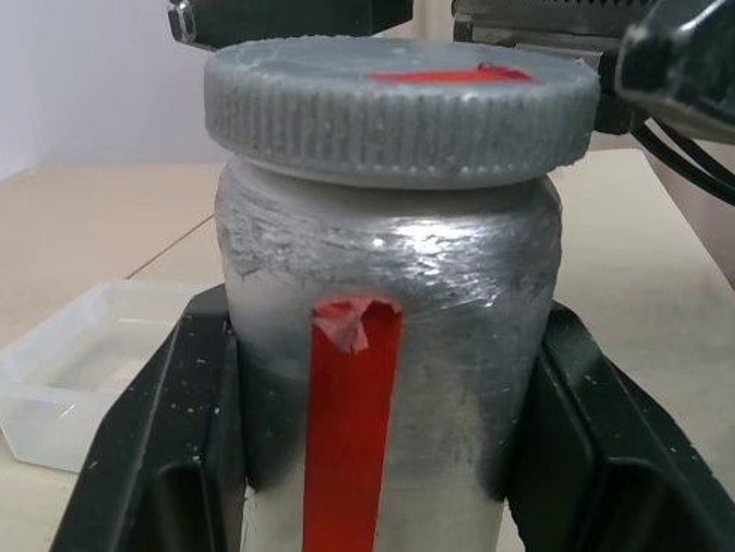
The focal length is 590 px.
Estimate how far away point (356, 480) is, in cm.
6.9
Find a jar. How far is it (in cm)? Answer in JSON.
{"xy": [389, 351], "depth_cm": 6.2}
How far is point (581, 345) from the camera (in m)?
0.074
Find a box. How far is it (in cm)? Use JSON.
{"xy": [89, 368], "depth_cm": 31.6}
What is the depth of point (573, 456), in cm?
6.3
